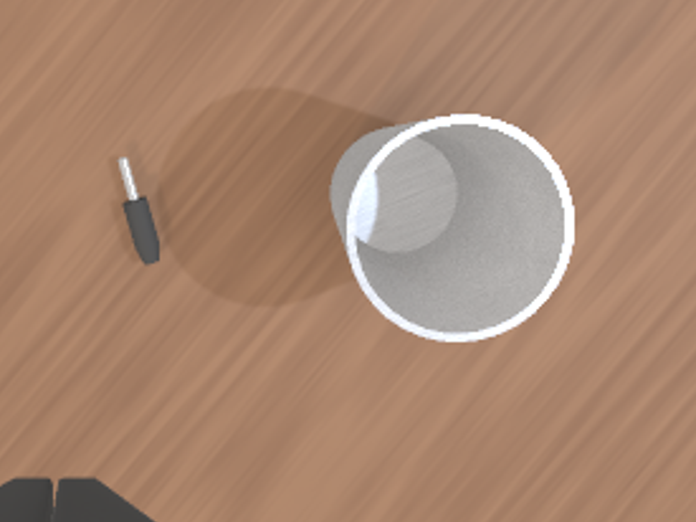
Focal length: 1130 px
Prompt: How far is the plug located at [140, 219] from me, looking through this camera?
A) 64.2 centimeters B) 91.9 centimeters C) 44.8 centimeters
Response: C

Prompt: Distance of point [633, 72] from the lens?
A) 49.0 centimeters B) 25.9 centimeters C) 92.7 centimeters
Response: A

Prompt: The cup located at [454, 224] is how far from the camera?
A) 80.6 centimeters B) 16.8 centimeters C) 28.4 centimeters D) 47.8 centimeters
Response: D

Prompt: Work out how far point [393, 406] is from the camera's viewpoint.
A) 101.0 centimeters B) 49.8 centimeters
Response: B

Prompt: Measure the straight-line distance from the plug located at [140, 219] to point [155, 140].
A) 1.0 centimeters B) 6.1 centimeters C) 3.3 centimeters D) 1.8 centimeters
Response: C

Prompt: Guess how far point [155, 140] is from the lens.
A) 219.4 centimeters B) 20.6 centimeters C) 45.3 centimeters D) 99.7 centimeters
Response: C

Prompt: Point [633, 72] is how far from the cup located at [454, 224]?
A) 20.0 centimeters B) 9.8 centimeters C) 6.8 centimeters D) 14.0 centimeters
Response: B

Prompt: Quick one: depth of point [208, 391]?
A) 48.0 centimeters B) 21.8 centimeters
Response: A

